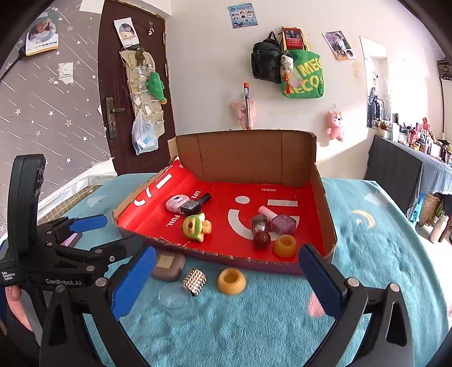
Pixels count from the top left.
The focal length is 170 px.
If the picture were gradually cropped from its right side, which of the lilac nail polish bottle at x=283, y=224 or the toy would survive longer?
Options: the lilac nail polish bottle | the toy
the toy
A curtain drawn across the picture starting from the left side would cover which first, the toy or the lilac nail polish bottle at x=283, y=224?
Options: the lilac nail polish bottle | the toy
the toy
